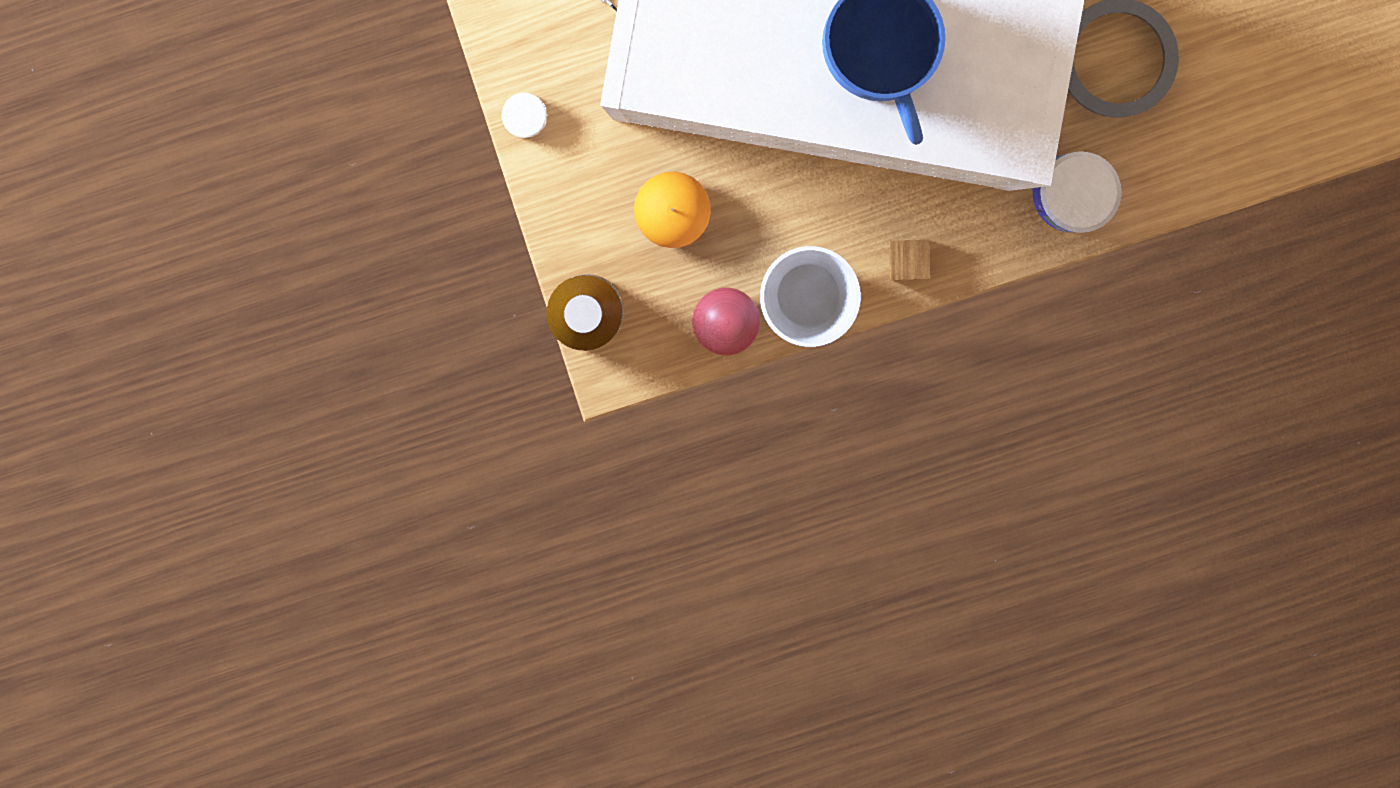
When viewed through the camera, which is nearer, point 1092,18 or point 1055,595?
point 1092,18

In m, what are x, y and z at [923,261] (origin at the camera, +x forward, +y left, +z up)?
(4.759, -0.185, 0.110)

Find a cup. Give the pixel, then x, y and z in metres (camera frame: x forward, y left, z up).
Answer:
[810, 296], at (4.789, -0.092, 0.081)

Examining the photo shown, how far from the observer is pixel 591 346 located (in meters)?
4.671

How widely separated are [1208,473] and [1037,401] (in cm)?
18.1

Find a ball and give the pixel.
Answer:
[726,321]

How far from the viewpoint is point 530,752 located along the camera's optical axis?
18.431 ft

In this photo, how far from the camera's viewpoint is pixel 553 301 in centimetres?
466.8

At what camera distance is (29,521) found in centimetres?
561.2

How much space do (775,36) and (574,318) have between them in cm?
48.6

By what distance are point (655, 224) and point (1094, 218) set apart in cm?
36.4

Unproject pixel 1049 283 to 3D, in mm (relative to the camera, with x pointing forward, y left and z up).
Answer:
(5604, -341, 108)

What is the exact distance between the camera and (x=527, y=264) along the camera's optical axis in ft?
18.385

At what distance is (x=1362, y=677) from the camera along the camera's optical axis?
561.5 cm

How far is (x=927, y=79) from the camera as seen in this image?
13.482 ft

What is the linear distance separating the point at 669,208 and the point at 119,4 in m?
1.045

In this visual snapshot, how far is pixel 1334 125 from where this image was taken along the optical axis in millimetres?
4788

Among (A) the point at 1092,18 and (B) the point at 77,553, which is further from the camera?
(B) the point at 77,553

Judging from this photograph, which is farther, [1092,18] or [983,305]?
[983,305]
